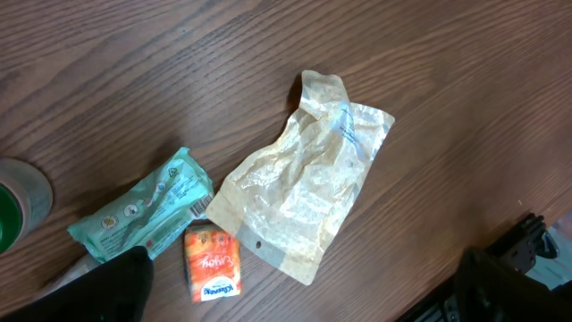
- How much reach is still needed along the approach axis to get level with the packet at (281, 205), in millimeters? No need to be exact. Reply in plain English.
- Moving straight along its axis, the tool tip reaches the level of the packet at (281, 205) after 183 mm.
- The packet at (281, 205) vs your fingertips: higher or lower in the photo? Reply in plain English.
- In the photo, the packet at (281, 205) appears higher than the fingertips.
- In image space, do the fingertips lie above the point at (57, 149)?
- No.
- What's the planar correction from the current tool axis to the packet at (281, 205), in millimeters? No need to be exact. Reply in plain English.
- Aligning the claw with the packet at (281, 205) in the end effector's frame takes 6 mm left and 103 mm down.
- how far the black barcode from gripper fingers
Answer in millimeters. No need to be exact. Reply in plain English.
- Distance from the claw tips to the black barcode is estimated at 203 mm.
